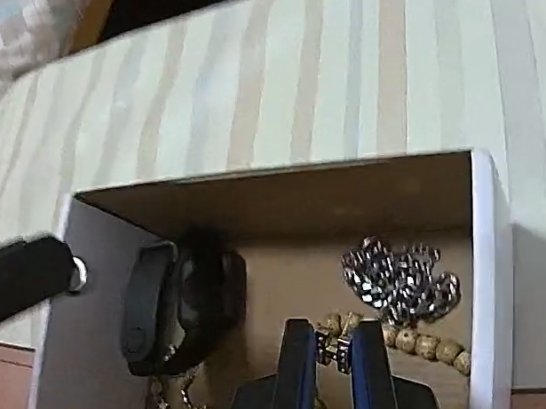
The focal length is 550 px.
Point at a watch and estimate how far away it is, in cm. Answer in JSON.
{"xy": [208, 296], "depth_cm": 22.7}
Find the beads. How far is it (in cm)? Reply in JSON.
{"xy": [425, 345], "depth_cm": 20.0}
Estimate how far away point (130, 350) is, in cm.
19.6
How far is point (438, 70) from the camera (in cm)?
24.7
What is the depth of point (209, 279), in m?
0.231
